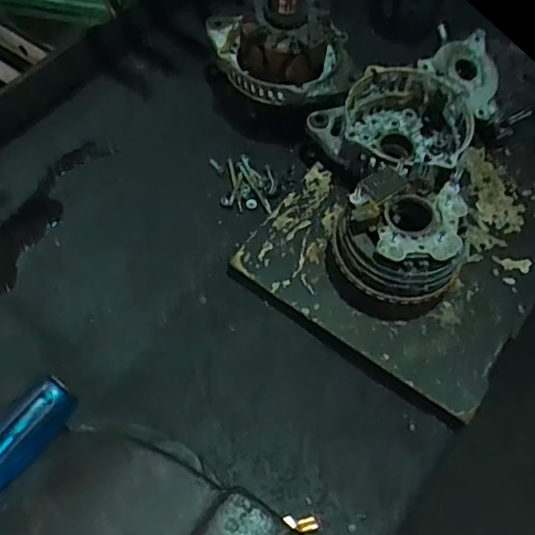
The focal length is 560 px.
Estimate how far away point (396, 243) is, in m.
0.481
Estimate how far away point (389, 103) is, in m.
0.582
